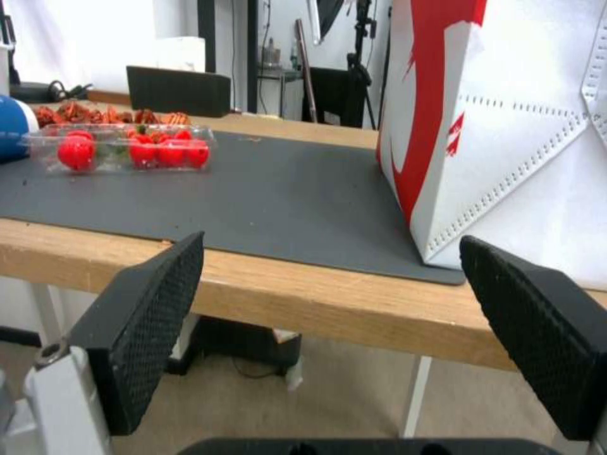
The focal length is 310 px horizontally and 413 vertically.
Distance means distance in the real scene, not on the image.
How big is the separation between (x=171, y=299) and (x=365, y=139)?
631 mm

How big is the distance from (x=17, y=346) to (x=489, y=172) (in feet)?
5.463

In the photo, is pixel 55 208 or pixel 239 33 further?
pixel 239 33

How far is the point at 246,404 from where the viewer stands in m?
1.079

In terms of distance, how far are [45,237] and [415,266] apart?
28.2 cm

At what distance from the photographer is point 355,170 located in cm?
44.7

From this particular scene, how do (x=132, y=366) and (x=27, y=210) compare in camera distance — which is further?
(x=27, y=210)

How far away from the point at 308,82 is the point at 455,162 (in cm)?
249.6

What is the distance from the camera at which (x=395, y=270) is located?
0.726ft

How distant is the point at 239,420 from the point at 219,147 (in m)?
0.795

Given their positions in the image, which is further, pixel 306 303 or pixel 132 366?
pixel 306 303

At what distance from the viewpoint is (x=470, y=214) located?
218mm

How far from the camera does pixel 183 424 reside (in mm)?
1005

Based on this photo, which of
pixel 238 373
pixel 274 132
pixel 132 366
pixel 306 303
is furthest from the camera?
pixel 238 373

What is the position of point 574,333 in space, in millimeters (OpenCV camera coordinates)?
(63, 19, 71)

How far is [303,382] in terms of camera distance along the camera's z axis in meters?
1.166

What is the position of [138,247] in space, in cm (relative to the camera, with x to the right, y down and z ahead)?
(-12.7, 1.1, 22.9)

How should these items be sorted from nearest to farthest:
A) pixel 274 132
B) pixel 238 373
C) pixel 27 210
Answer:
pixel 27 210 < pixel 274 132 < pixel 238 373

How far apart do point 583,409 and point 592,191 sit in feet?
0.629

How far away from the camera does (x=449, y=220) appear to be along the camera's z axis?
0.730 ft

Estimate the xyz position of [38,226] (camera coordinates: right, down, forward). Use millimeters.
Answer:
(-217, -1, 246)

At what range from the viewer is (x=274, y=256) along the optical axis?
0.228 m

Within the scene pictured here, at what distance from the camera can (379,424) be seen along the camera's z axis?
1054mm
